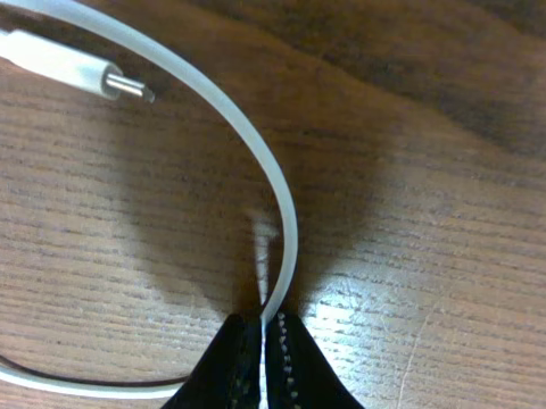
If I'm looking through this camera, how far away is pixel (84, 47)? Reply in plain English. From the viewpoint of this photo, pixel (84, 47) is 2.7 in away.
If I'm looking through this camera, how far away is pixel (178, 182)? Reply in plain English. From the viewpoint of this photo, pixel (178, 182) is 3.1 in away.
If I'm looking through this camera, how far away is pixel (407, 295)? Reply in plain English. From the viewpoint of this photo, pixel (407, 295) is 3.6 in away.
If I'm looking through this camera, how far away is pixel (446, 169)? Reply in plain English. From the viewpoint of this photo, pixel (446, 169) is 3.0 in away.
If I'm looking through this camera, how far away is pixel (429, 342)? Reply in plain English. From the viewpoint of this photo, pixel (429, 342) is 3.8 in away.
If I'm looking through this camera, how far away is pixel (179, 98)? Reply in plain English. From the viewpoint of this photo, pixel (179, 98) is 2.8 in away.
